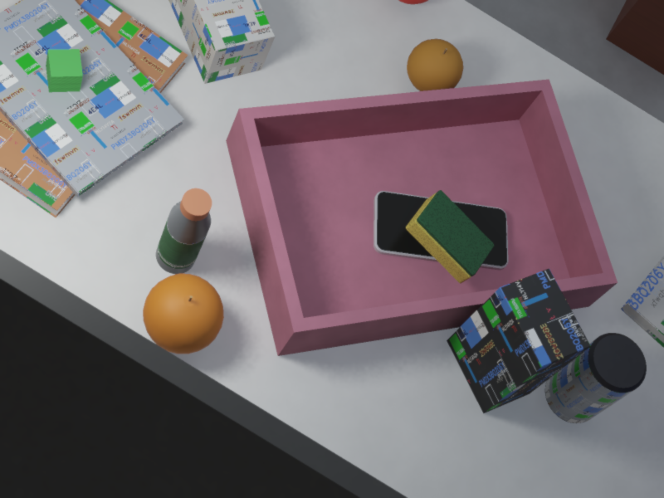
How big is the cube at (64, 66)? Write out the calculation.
Actual span: about 4.5 cm
Endpoints: (64, 49), (64, 91)
Apparent span = 91 - 49 = 42 px
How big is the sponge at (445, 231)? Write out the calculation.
Actual span: about 9.3 cm
Endpoints: (421, 207), (480, 266)
Apparent span = sqrt((480 - 421)^2 + (266 - 207)^2) = 83 px
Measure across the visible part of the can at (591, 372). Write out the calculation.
Actual span: about 6.0 cm
Endpoints: (580, 355), (612, 403)
Apparent span = sqrt((612 - 580)^2 + (403 - 355)^2) = 58 px
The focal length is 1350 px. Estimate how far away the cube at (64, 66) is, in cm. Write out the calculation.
Depth = focal length * actual span / apparent span = 1350 * 4.5 / 42 = 144.6 cm
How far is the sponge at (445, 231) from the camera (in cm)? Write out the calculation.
Depth = focal length * actual span / apparent span = 1350 * 9.3 / 83 = 151.3 cm
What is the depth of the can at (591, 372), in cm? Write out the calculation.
Depth = focal length * actual span / apparent span = 1350 * 6.0 / 58 = 139.7 cm
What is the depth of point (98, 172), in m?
1.442
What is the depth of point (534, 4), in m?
2.874
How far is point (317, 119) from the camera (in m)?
1.505
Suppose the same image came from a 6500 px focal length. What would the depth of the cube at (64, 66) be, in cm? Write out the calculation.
Depth = focal length * actual span / apparent span = 6500 * 4.5 / 42 = 696.4 cm
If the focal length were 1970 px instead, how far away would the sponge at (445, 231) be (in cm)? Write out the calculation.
Depth = focal length * actual span / apparent span = 1970 * 9.3 / 83 = 220.7 cm
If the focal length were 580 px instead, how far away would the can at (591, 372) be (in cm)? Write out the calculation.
Depth = focal length * actual span / apparent span = 580 * 6.0 / 58 = 60.0 cm
